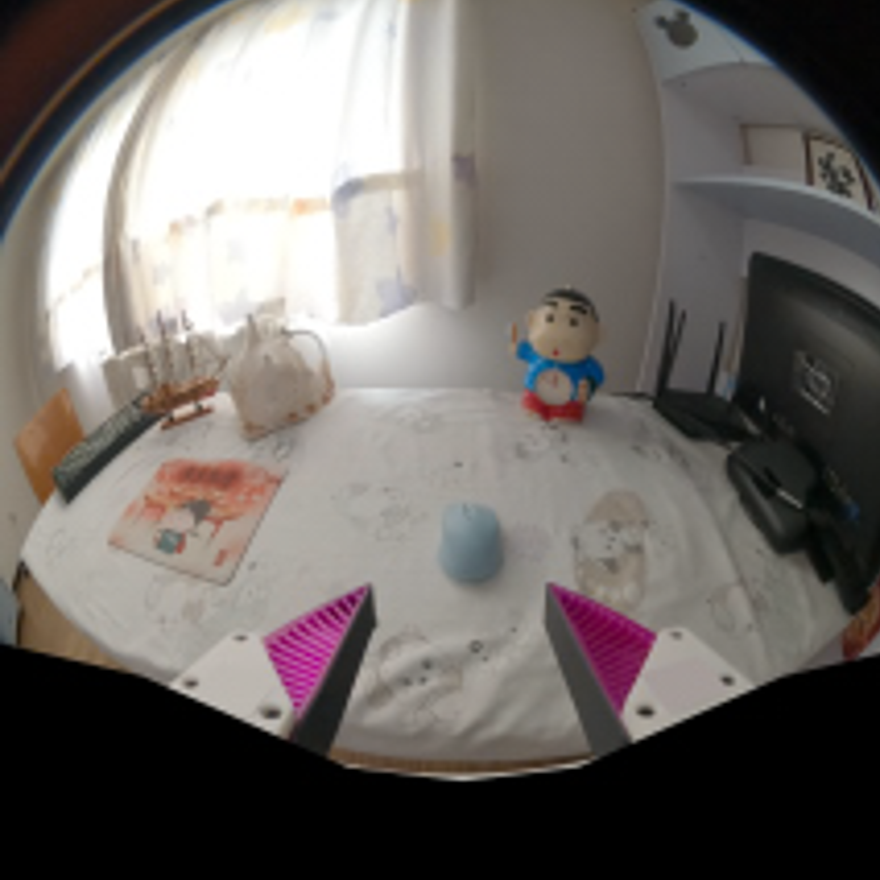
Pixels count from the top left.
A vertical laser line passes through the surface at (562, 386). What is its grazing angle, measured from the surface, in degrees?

3 deg.

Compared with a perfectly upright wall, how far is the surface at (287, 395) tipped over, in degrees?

2 deg.

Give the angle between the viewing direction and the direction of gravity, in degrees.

57 deg.

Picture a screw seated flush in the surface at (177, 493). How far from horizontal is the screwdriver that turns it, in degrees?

88 deg.

